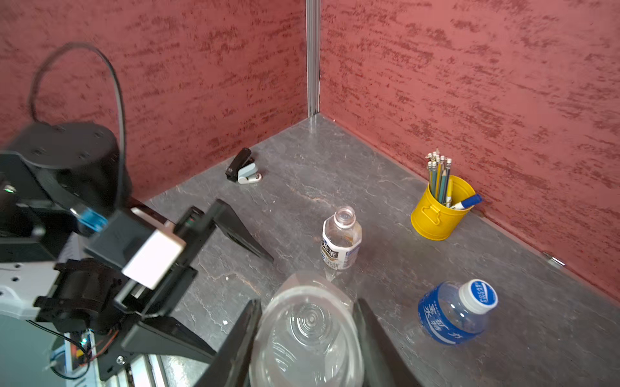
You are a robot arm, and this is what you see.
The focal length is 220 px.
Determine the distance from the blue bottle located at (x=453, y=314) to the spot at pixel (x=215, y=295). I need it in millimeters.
415 mm
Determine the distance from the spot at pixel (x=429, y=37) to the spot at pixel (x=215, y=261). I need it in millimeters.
664 mm
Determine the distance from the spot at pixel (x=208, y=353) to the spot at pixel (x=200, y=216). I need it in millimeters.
119 mm
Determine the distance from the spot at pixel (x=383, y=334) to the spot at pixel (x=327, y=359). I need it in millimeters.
23 mm
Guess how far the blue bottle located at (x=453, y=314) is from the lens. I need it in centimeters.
27.1 cm
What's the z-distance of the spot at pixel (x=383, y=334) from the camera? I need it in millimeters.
73 mm
